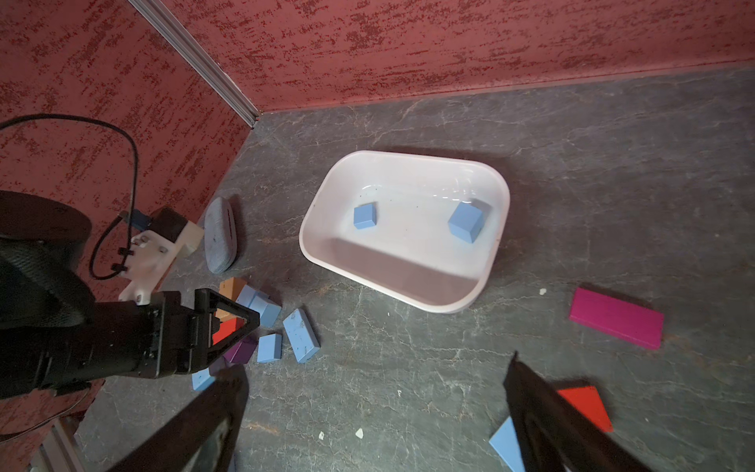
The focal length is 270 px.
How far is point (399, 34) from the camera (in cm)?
40.8
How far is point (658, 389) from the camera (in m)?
0.214
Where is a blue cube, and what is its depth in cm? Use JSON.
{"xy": [365, 213], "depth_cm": 38.8}
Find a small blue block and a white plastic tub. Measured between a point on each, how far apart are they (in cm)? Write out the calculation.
Small blue block: at (302, 340), depth: about 34.7 cm
White plastic tub: at (405, 256), depth: about 35.1 cm
Offset in the image plane: about 16.8 cm
Depth offset = 35.1 - 34.7 = 0.4 cm
Straight-line distance = sqrt(offset in the image plane^2 + depth offset^2) = sqrt(16.8^2 + 0.4^2) = 16.8 cm
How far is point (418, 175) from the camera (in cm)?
35.4
